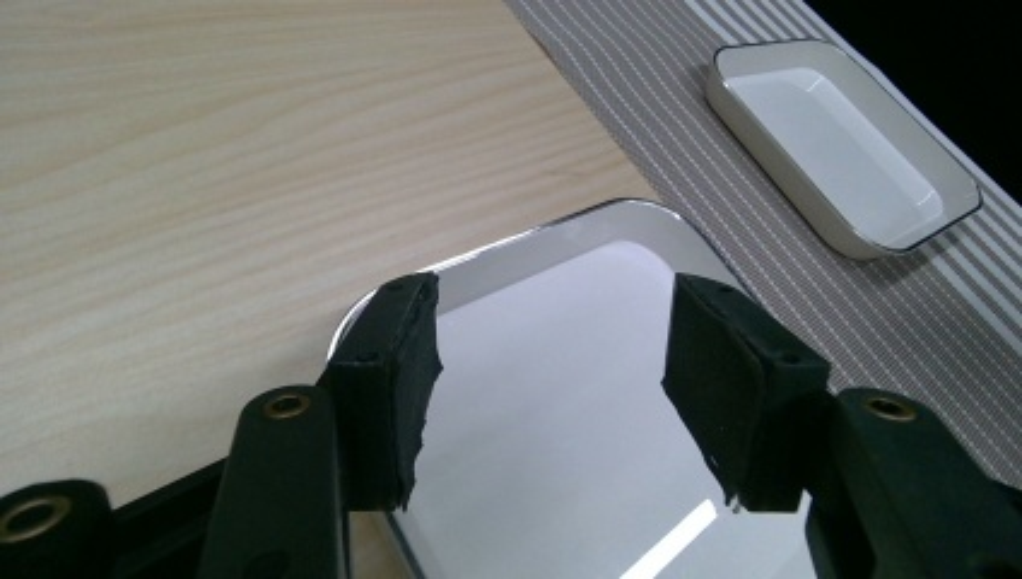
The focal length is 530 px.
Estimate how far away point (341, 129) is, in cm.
20.9
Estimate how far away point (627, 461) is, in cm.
17.1
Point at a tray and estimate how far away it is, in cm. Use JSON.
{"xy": [871, 179], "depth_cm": 32.0}
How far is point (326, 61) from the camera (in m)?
0.23
